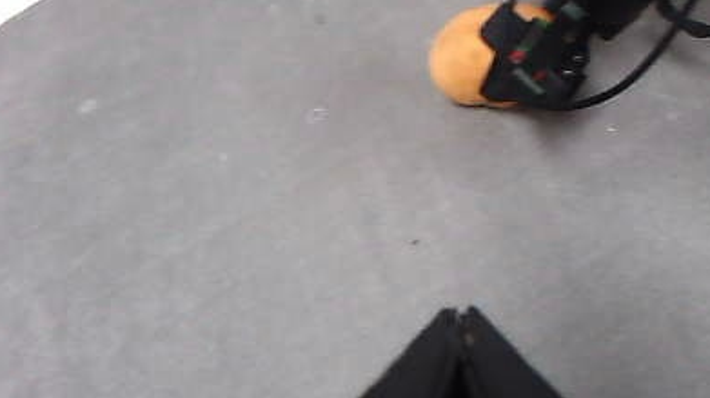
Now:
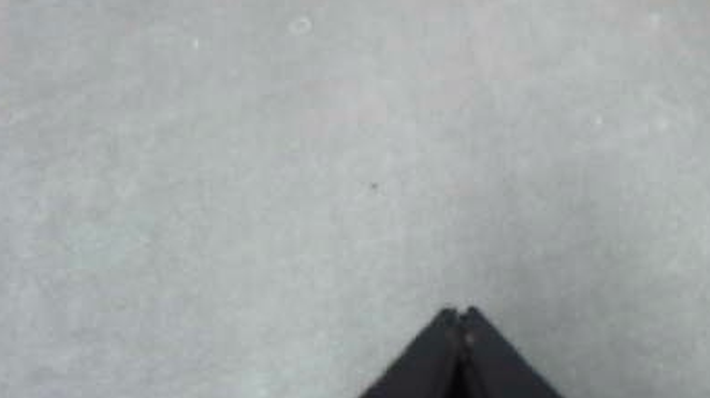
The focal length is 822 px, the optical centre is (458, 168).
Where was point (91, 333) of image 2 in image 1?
out of view
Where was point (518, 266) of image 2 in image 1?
[569, 282]
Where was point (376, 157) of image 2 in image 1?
[412, 215]
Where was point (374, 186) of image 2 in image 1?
[416, 242]
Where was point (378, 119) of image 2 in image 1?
[406, 180]
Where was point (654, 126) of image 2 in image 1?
[667, 120]
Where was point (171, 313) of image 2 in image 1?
out of view
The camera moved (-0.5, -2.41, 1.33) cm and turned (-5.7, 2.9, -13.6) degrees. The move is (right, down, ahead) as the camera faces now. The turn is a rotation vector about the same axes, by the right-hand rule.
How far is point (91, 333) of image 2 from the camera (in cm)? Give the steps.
Same point in image 1: out of view, so can't triangulate
Estimated depth ≈ 45.1 cm
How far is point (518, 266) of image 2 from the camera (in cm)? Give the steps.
Same point in image 1: (569, 282)
Lens distortion: small
Corrected for the turn = (569, 282) rotated by (5.7, -2.9, 13.6) degrees = (507, 218)
Shift in y = 218 - 266 = -48 px
Pixels from centre = 218 - 168 = 50 px
Depth = (focal length × move down - pixels from centre × move ahead) / shift = (822 × (-2.41) - 50 × 1.33) / (-48) = (-1981.02 - 66.5) / (-48) = -2047.52 / (-48) = 42.7 cm
